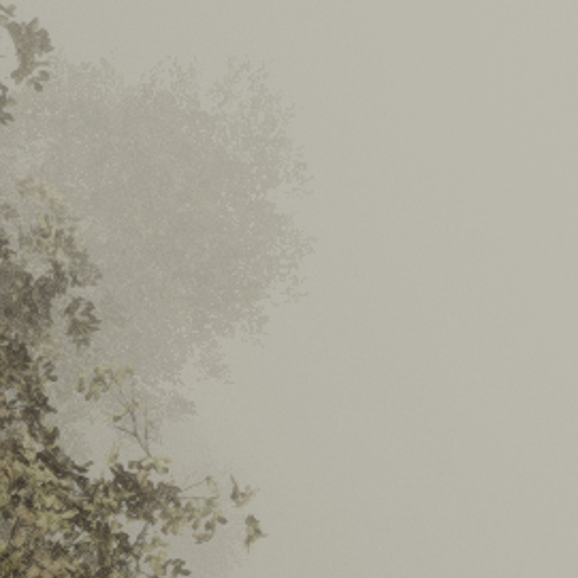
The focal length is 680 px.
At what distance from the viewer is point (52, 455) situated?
7.05 m

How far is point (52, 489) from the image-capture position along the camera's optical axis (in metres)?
6.31

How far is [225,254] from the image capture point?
2251 cm

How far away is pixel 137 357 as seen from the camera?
2466cm

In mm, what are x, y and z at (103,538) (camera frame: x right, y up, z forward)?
(-1789, -2424, 6253)

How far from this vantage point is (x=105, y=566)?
6.75 metres

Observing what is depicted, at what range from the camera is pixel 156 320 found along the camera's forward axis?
78.3 ft

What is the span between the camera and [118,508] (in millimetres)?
6779

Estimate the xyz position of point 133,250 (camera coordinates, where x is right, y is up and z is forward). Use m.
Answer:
(-4.61, 0.93, 20.42)

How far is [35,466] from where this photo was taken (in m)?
6.00

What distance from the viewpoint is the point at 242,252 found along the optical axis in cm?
2309
